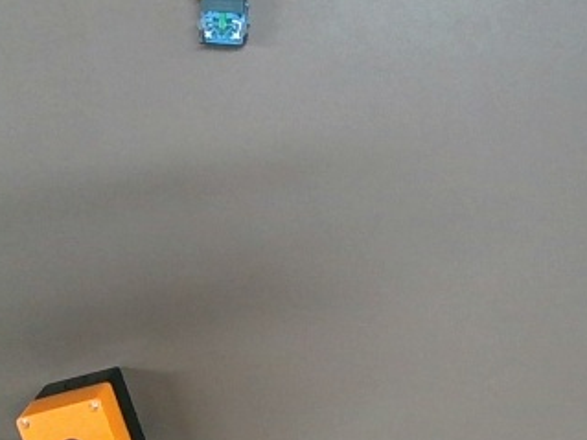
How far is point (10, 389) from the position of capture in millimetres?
637

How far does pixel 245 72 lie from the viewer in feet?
1.876

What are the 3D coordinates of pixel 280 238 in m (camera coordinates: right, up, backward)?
(-0.010, -0.015, -0.600)

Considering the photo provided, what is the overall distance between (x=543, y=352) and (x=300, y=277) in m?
0.223

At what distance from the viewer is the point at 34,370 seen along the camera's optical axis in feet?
2.074

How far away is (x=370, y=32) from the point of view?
561mm

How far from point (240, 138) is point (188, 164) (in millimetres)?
48

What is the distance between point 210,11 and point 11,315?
311 millimetres

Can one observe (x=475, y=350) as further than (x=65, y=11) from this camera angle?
Yes

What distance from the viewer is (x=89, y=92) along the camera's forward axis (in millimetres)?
579

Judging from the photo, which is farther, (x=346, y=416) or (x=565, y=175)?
(x=346, y=416)

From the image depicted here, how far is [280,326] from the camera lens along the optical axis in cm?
61.7

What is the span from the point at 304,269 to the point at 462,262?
0.440ft

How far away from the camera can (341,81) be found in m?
0.571

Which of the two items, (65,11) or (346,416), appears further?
(346,416)

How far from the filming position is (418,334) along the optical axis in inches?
24.21

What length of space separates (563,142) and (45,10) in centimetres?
42.9

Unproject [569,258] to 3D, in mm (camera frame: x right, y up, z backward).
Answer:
(235, -33, -596)

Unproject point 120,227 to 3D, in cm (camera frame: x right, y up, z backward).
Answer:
(-14.4, -0.6, -60.2)

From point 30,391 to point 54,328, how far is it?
6.4 cm

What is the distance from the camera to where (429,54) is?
563mm
